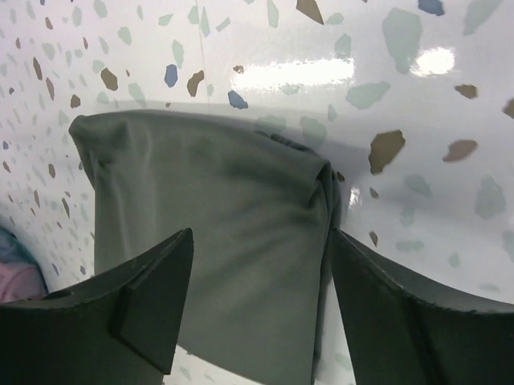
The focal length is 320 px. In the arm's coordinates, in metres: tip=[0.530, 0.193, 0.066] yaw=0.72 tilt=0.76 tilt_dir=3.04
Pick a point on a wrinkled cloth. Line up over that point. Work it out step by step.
Wrinkled cloth: at (255, 196)
Going straight down, the gripper lands at: (300, 207)
Offset right in the image ≈ -0.029 m
Offset up in the image ≈ 0.002 m
Image right, in the arm's axes = (cos(yaw), sin(yaw)) = (cos(0.72), sin(0.72)) = (0.752, 0.659)
Image up, in the arm's axes = (-sin(yaw), cos(yaw)) = (-0.659, 0.752)
Move = offset right × image right + offset up × image up = -0.029 × (0.752, 0.659) + 0.002 × (-0.659, 0.752) = (-0.023, -0.018) m
Target = tip + move = (0.530, 0.193) + (-0.023, -0.018) = (0.507, 0.175) m
Distance to move = √((-0.023)² + (-0.018)²) = 0.029 m
Lined up already (within 0.02 m)? 0.029 ≥ 0.02, so no
